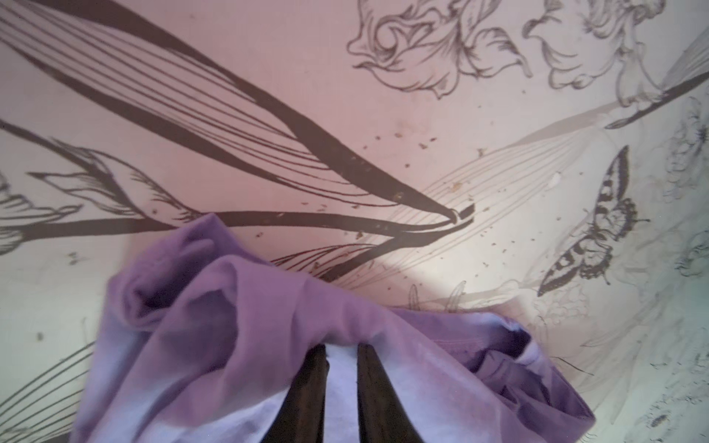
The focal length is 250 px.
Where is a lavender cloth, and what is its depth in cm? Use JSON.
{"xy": [180, 399], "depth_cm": 8.6}
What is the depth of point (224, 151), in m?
0.084
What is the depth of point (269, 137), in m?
0.086
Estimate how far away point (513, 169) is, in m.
0.118
